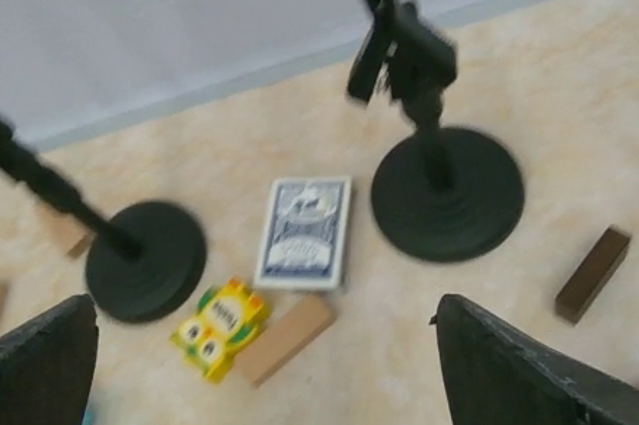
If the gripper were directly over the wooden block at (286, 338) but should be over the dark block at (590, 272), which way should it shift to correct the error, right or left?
Right
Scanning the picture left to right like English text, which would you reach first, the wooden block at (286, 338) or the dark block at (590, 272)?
The wooden block
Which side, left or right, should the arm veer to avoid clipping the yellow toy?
Right
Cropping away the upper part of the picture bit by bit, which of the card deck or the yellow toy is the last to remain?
The yellow toy
